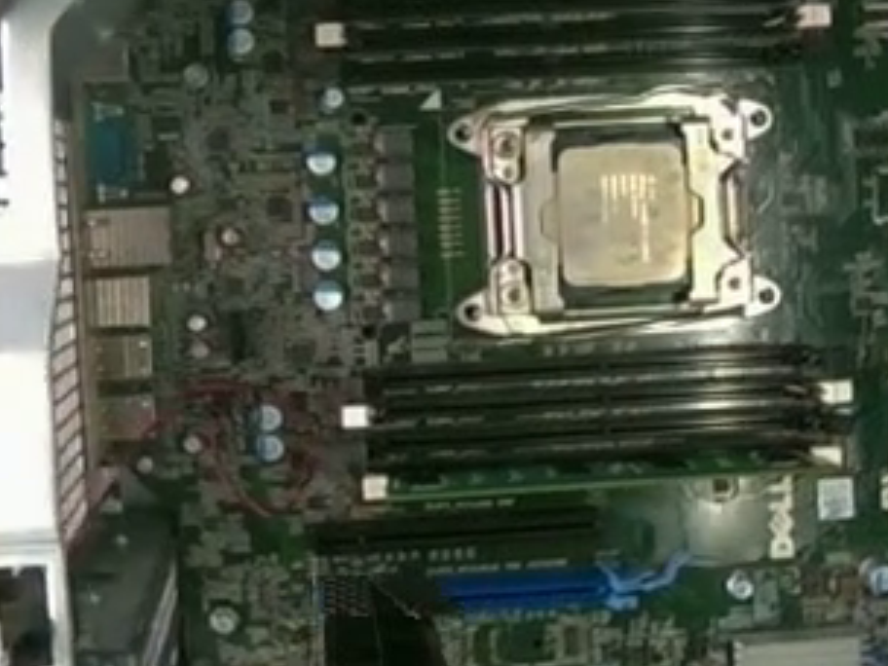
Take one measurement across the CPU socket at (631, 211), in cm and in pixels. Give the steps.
Physical span ~ 8.0 cm
Endpoints: (485, 217), (742, 208)
Span in the image = sqrt((742 - 485)**2 + (217 - 208)**2) = 257 px
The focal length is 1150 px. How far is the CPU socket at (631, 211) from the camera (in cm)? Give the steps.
Depth = focal length * physical span / span in the image = 1150 * 8.0 / 257 = 35.8 cm
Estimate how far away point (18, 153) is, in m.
0.221
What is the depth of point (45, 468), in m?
0.208
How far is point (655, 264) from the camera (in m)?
0.354
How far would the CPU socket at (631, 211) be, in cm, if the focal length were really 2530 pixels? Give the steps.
Depth = focal length * physical span / span in the image = 2530 * 8.0 / 257 = 78.8 cm
